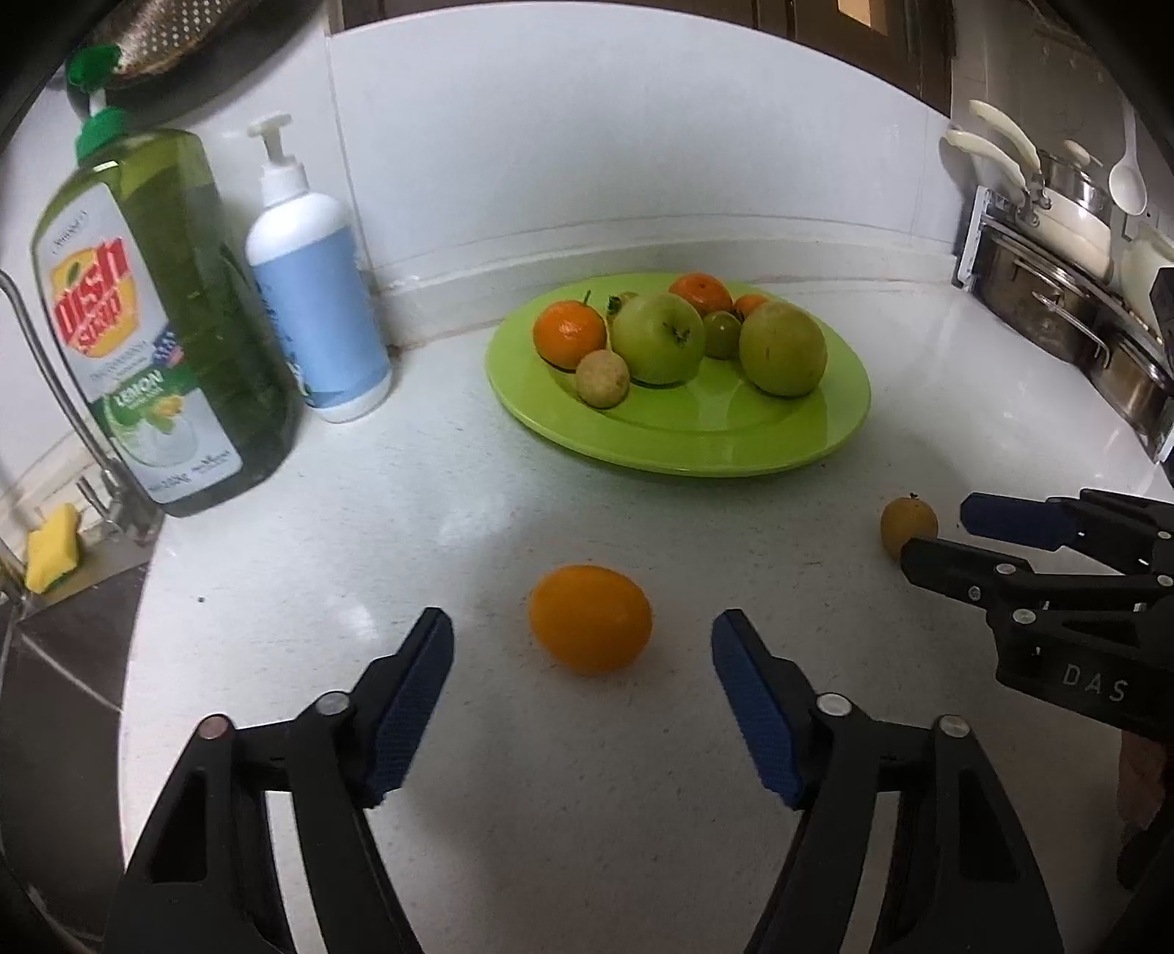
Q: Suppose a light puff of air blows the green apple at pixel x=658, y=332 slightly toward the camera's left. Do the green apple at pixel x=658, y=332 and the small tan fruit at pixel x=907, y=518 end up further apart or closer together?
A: Further apart
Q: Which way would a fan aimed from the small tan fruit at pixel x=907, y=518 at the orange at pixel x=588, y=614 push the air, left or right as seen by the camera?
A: Left
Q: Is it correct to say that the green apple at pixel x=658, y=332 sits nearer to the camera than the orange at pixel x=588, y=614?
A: No
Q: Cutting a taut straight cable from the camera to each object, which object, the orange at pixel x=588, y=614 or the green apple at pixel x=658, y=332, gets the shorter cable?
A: The orange
